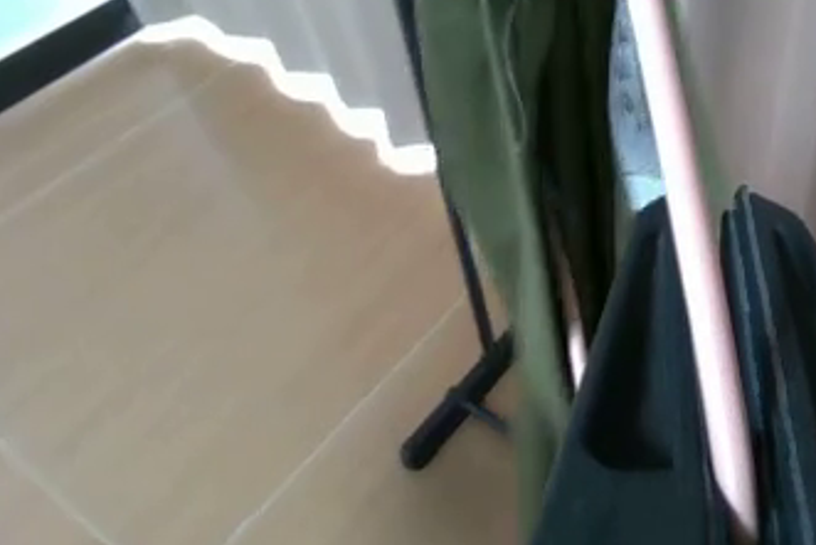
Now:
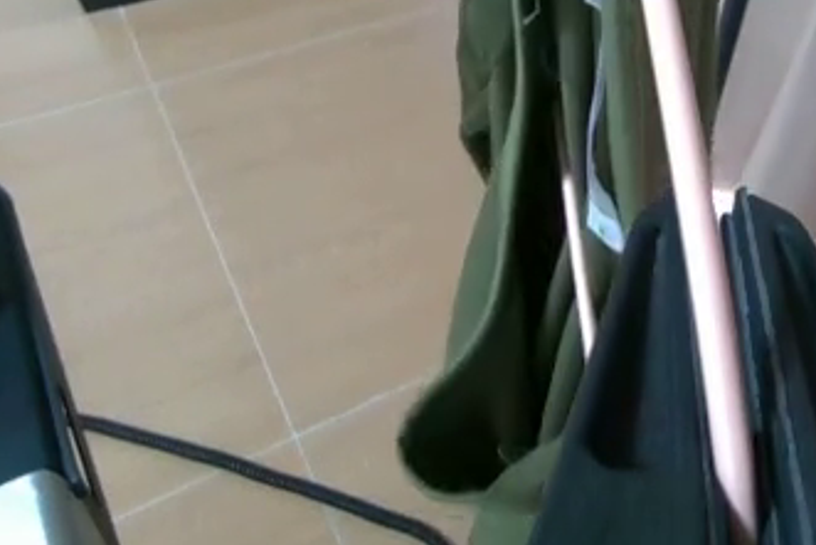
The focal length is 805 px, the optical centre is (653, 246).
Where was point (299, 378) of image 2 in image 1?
[152, 542]
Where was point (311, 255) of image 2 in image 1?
[117, 414]
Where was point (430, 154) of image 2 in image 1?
[205, 263]
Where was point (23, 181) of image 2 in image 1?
out of view
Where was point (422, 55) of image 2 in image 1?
[159, 168]
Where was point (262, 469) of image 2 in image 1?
out of view
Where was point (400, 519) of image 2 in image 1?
out of view
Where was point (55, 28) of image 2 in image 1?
out of view
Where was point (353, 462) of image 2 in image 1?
out of view
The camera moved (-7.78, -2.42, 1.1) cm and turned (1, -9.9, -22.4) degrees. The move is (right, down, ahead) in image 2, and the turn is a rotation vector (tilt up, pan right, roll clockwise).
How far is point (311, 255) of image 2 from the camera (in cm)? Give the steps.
Match in image 1: (117, 414)
Lens distortion: too large to triangulate
Depth ≈ 131.5 cm
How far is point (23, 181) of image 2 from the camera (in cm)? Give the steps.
Match in image 1: out of view, so can't triangulate
Depth ≈ 135.3 cm
